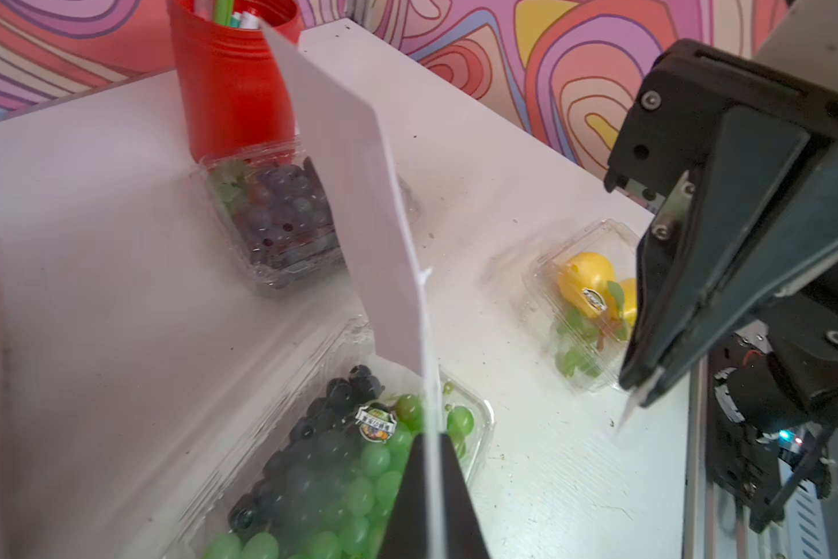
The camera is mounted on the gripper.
Relative to the end effector, the red cup falls on the left.
Along the tool axis, the red cup sits beyond the tool tip by 29 cm.
